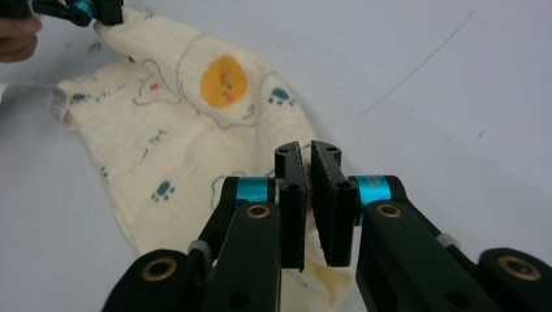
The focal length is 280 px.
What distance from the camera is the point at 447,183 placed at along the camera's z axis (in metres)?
0.14

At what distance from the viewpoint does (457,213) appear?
0.13 metres

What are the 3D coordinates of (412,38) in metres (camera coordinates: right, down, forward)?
(0.094, -0.081, 0.195)

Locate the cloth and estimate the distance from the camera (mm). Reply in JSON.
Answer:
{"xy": [169, 130], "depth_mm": 209}

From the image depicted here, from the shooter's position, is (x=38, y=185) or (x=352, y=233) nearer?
(x=352, y=233)

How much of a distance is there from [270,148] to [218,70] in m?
0.08

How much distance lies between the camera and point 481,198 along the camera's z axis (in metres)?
0.13

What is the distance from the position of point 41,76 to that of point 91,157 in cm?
18.5

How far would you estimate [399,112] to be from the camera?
16.9 centimetres

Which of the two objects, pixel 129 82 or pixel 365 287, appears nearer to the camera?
pixel 365 287

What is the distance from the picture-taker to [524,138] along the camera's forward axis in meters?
0.14

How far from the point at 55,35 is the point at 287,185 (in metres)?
0.45

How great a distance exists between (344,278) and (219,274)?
0.258ft

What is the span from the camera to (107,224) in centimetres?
18.9

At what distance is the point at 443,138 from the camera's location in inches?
6.03

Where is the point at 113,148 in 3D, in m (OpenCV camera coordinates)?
(-0.125, -0.005, 0.217)

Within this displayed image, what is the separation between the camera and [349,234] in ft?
0.27

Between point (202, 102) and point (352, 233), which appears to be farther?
point (202, 102)
